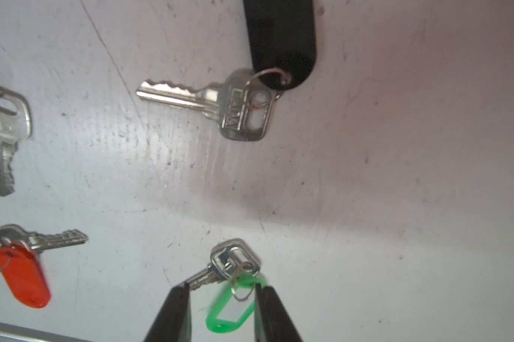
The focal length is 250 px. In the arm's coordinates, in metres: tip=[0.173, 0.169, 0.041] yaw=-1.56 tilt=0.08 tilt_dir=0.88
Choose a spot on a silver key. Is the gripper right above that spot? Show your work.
Silver key: at (236, 103)
Going straight down, the gripper lands at: (233, 235)
Gap right in the picture ≈ 0.000 m
Gap up in the picture ≈ 0.063 m
Picture right, in the arm's axes = (cos(yaw), sin(yaw)) = (cos(-1.56), sin(-1.56)) = (0.011, -1.000)
Picture up, in the arm's axes = (-sin(yaw), cos(yaw)) = (1.000, 0.011)
Move = gap right × picture right + gap up × picture up = 0.000 × (0.011, -1.000) + 0.063 × (1.000, 0.011) = (0.063, 0.001) m
Target = tip + move = (0.173, 0.169) + (0.063, 0.001) = (0.236, 0.170) m
Length of the move = √(0.063² + 0.001²) = 0.063 m
Lined up (within 0.02 m)? 0.063 ≥ 0.02, so no
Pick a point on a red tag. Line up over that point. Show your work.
Red tag: at (23, 275)
Going straight down, the gripper lands at: (233, 235)
Gap right in the picture ≈ -0.123 m
Gap up in the picture ≈ -0.034 m
Picture right, in the arm's axes = (cos(yaw), sin(yaw)) = (cos(-1.56), sin(-1.56)) = (0.011, -1.000)
Picture up, in the arm's axes = (-sin(yaw), cos(yaw)) = (1.000, 0.011)
Move = gap right × picture right + gap up × picture up = -0.123 × (0.011, -1.000) + (-0.034) × (1.000, 0.011) = (-0.035, 0.123) m
Target = tip + move = (0.173, 0.169) + (-0.035, 0.123) = (0.138, 0.292) m
Length of the move = √((-0.035)² + 0.123²) = 0.128 m
Lined up before the move (within 0.02 m)? 0.128 ≥ 0.02, so no
